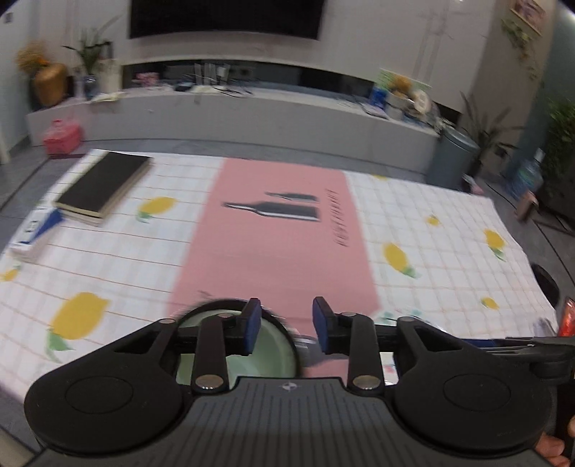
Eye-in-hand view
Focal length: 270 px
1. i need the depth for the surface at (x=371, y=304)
It's roughly 36.1 centimetres from the lens.
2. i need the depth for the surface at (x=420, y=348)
It's roughly 7.2 centimetres from the lens.
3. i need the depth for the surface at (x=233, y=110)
It's roughly 135.8 centimetres from the lens.
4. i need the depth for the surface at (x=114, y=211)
It's roughly 41.4 centimetres from the lens.
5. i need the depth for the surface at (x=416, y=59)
It's roughly 128.8 centimetres from the lens.
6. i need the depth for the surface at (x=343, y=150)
It's roughly 153.5 centimetres from the lens.
